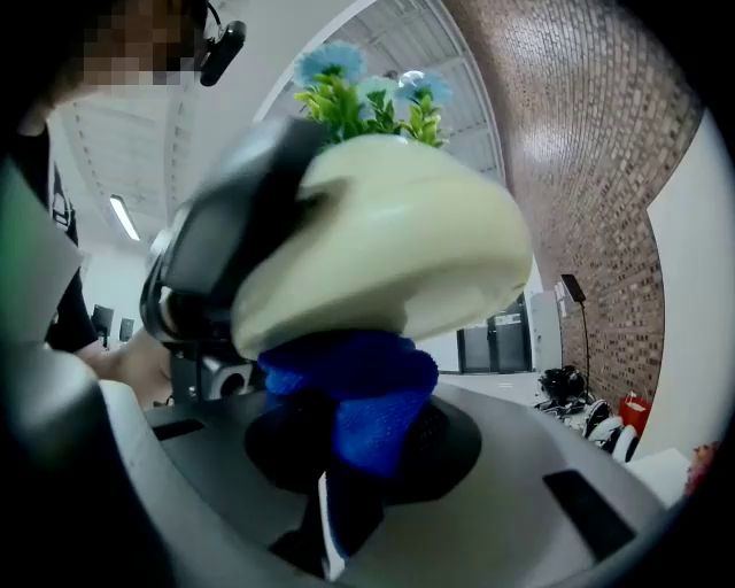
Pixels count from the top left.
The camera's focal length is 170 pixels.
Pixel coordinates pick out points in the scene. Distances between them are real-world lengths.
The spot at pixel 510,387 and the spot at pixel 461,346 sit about 72.2 in from each other.
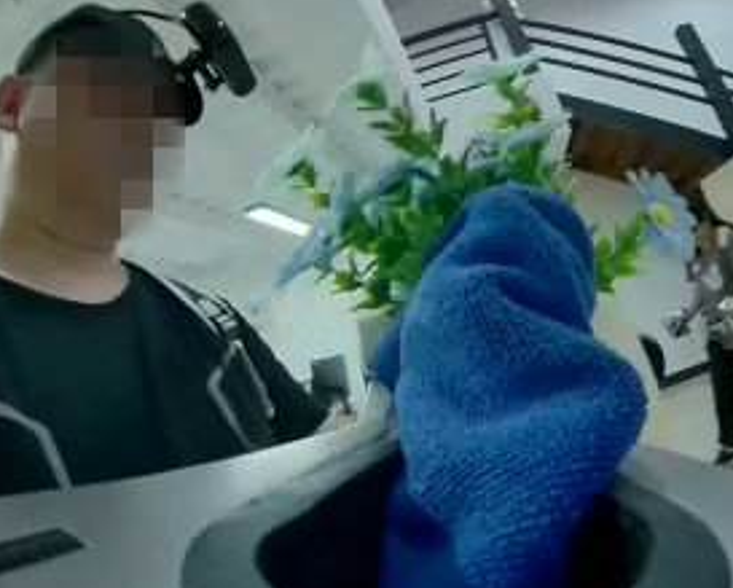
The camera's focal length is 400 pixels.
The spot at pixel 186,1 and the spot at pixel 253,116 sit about 39.5 in from each other.
